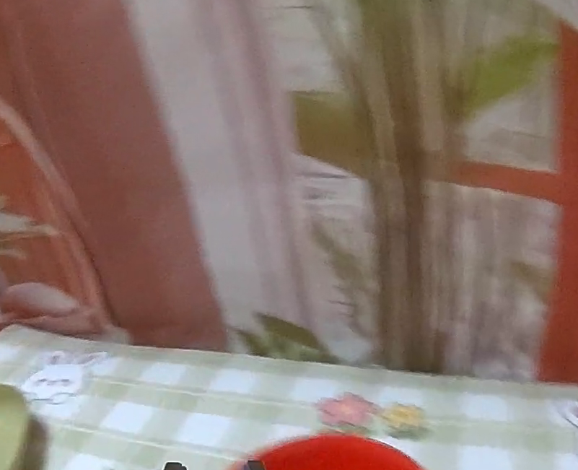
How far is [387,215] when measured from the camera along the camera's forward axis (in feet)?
1.35

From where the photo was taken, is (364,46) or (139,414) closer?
(364,46)

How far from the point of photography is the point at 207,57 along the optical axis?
37.7 cm

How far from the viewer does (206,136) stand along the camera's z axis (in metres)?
0.41

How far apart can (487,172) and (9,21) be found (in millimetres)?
382

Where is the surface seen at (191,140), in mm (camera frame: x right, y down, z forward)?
(-74, -75, 415)

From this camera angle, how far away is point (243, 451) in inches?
13.72

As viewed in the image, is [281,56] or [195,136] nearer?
[281,56]

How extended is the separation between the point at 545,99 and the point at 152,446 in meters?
0.37

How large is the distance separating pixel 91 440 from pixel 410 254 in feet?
0.94

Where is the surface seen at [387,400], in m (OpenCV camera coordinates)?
(0.076, 0.121, 0.390)

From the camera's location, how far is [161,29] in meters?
0.37

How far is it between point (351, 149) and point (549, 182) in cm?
14.8

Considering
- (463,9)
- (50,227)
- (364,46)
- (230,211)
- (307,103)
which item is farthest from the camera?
(50,227)

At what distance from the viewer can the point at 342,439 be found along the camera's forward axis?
284 mm

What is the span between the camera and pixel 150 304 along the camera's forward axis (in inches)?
20.30

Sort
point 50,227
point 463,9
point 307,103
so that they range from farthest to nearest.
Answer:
1. point 50,227
2. point 307,103
3. point 463,9

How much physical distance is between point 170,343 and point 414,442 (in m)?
0.29

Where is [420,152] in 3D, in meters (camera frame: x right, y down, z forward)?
(0.095, -0.061, 0.380)

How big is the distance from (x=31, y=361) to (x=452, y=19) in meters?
0.48

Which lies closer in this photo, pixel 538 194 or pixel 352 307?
pixel 538 194

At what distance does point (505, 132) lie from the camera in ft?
1.17

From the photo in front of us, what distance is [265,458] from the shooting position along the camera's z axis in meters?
0.28
